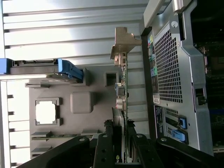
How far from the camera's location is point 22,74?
175 millimetres

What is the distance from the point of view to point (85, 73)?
28.8 centimetres

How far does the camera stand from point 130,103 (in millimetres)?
329

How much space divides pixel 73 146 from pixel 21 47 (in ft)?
1.126

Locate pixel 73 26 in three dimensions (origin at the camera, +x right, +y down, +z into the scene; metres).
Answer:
(-0.095, -0.144, 0.335)

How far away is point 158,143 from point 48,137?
0.272 m

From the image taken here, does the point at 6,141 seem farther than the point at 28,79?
Yes

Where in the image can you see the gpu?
[123,87]

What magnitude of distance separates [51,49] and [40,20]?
3.15 inches

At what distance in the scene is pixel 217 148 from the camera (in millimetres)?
295

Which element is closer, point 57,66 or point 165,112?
point 57,66

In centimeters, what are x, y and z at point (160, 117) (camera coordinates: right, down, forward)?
(11.2, 7.2, 31.1)

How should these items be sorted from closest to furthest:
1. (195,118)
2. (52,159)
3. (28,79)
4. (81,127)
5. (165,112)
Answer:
(52,159) → (195,118) → (28,79) → (165,112) → (81,127)

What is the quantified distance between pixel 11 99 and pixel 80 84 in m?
0.188

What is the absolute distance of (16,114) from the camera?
12.94 inches

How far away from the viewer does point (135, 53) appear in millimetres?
333

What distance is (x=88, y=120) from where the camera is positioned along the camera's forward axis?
321mm

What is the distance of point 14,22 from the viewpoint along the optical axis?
0.337 m
